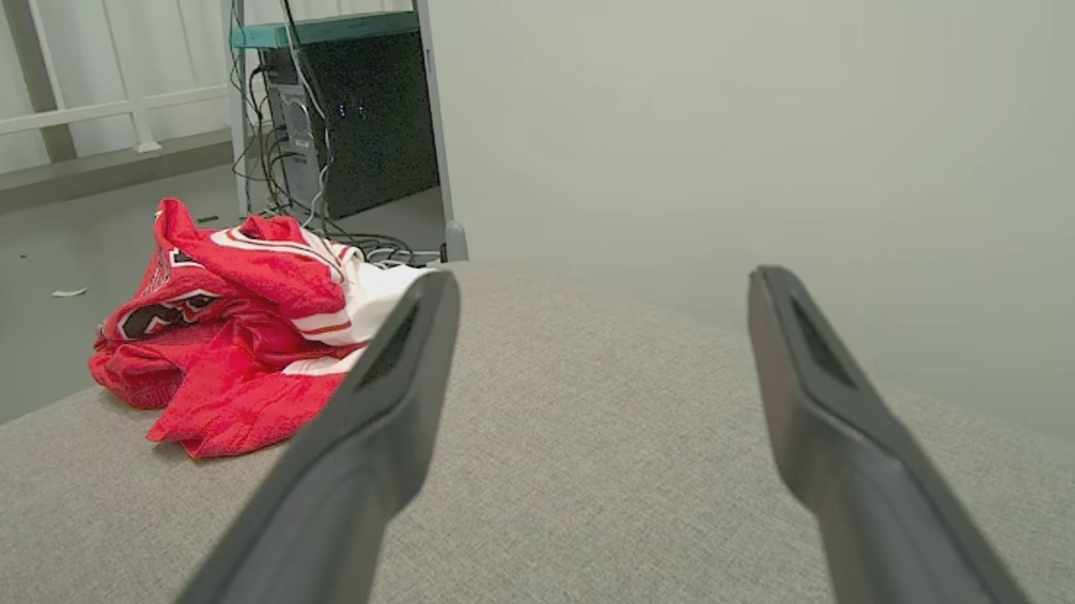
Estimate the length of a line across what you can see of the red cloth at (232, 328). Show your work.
Physical span ≈ 15.4 cm
Endpoints: (176, 439), (288, 219)
Span in pixels = √((288 − 176)² + (439 − 219)²) = 247 px
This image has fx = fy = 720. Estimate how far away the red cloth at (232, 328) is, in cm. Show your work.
Distance from the camera = focal length × physical span ÷ span in pixels = 720 × 15.4 ÷ 247 = 44.9 cm
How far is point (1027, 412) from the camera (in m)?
0.64
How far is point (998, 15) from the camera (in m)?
0.57
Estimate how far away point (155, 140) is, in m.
2.31
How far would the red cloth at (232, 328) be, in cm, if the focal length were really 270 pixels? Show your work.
Distance from the camera = focal length × physical span ÷ span in pixels = 270 × 15.4 ÷ 247 = 16.8 cm
